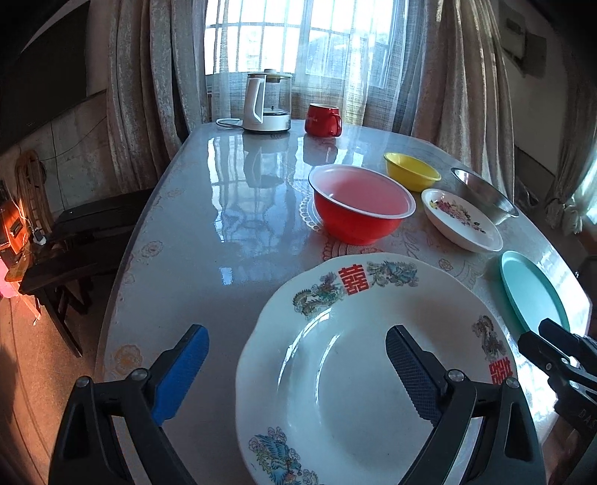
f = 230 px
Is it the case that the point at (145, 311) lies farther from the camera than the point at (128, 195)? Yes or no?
No
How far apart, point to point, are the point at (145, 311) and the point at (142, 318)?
0.6 cm
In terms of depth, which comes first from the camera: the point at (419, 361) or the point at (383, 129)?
The point at (419, 361)
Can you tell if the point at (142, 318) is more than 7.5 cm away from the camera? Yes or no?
Yes
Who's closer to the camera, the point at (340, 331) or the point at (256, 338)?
The point at (256, 338)
